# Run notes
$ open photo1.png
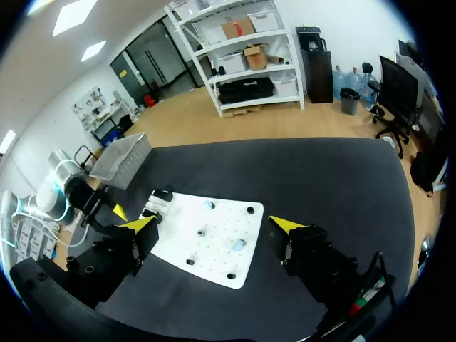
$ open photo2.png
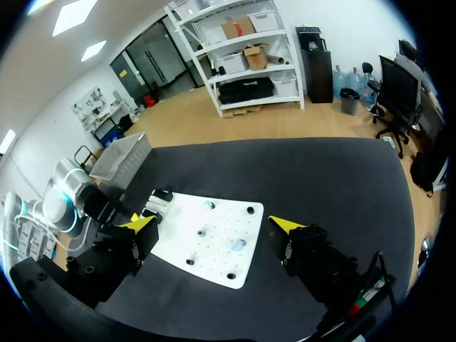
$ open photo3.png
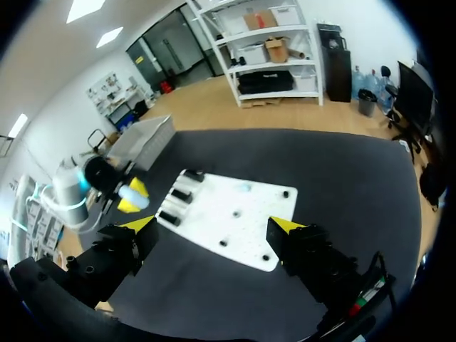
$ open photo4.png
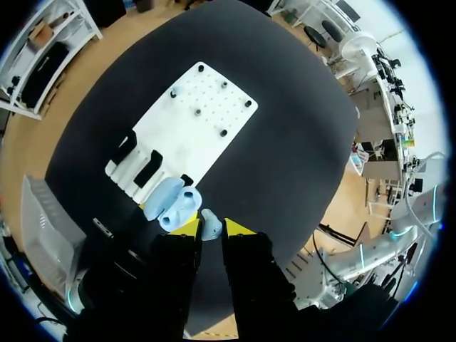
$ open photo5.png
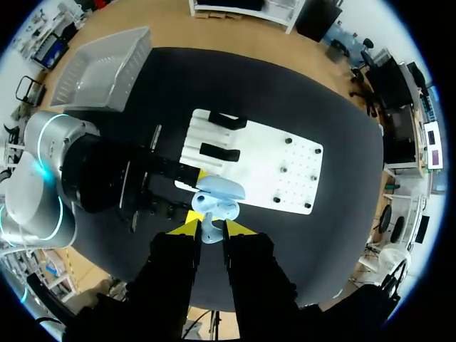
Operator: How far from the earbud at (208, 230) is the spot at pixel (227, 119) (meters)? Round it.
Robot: 0.21 metres
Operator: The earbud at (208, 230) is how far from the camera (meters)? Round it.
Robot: 0.10 metres
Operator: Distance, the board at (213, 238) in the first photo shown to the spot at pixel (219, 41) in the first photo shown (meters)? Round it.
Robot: 2.03 metres
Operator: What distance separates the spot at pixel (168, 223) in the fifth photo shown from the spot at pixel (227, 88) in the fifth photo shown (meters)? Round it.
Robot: 0.31 metres
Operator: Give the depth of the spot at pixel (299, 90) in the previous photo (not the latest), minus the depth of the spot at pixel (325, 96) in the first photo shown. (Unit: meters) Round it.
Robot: -1.10 metres
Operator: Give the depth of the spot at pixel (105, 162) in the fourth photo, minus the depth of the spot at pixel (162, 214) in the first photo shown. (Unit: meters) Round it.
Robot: -0.10 metres
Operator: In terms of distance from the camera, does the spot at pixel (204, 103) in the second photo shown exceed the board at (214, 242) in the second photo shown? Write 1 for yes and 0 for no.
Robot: 1
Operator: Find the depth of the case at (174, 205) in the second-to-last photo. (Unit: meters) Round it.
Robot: 0.13 metres
